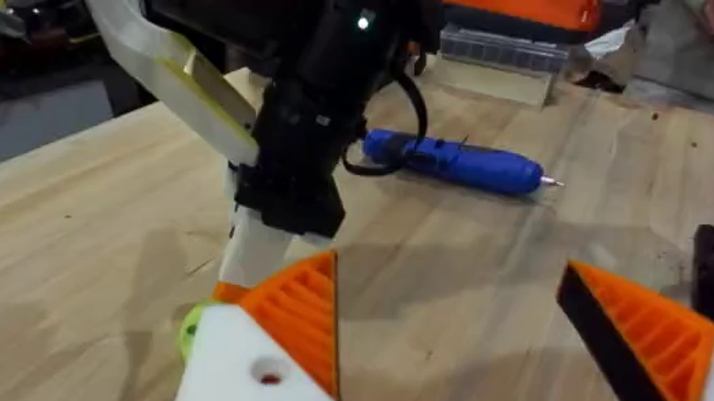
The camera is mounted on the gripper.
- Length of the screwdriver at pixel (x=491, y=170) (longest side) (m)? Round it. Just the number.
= 0.24
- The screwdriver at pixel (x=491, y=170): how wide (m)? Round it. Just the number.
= 0.04
